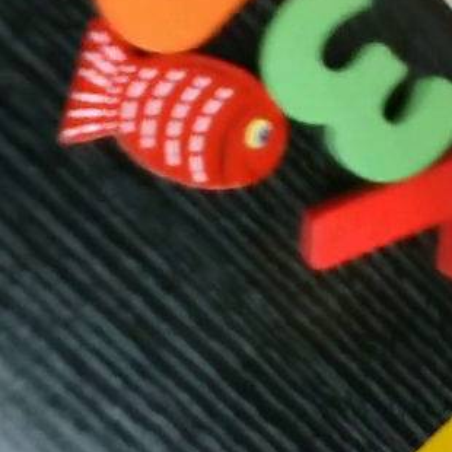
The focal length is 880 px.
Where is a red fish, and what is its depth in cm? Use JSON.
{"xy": [188, 114], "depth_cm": 15.6}
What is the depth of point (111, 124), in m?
0.16
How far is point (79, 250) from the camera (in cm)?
17.5
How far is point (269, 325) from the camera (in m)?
0.18
